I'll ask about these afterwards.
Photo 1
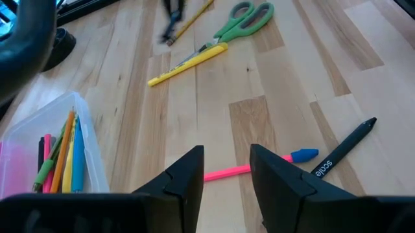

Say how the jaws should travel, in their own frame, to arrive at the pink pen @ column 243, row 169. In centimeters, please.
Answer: right 2.5; down 6.7; forward 8.7
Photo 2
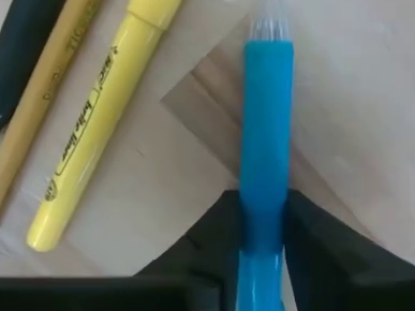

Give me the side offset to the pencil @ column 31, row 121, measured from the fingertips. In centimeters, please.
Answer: left 6.3
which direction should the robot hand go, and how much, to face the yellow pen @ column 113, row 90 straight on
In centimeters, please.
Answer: left 4.0; up 3.7
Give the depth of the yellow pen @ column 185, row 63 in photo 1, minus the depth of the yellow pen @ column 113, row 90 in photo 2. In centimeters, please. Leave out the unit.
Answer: 23.7
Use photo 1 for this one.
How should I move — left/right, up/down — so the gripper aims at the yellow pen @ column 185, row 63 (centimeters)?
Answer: left 4.9; up 2.5
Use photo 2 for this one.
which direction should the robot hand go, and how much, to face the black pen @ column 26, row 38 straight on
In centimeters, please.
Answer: left 6.1; up 5.1
